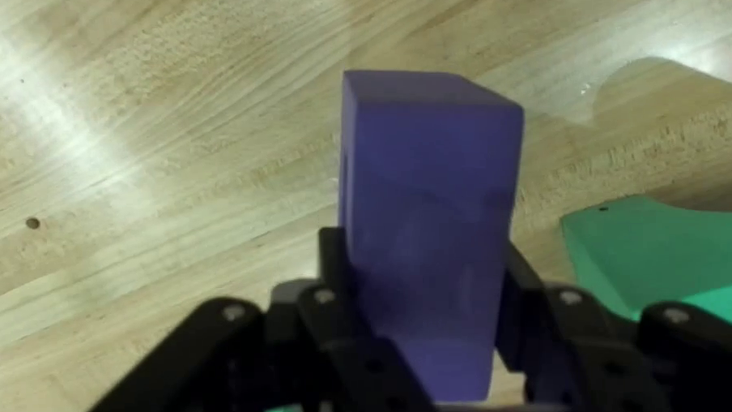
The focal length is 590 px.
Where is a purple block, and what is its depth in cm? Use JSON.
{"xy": [430, 127], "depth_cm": 13.1}
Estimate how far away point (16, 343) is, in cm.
33.0
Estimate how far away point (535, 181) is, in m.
0.269
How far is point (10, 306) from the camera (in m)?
0.321
